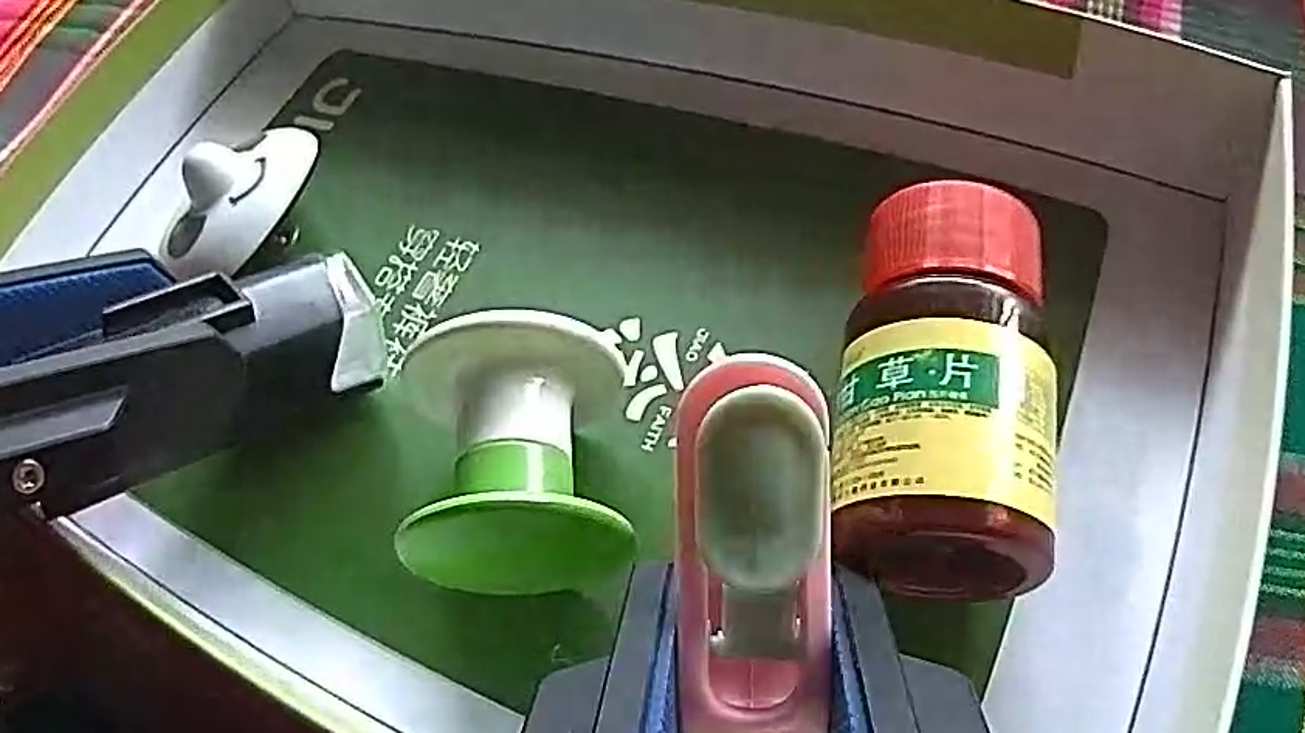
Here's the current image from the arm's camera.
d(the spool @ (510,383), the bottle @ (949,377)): 6.0 centimeters.
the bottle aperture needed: 2.9 centimeters.
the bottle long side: 6.0 centimeters.
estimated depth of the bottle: 12.0 centimeters.
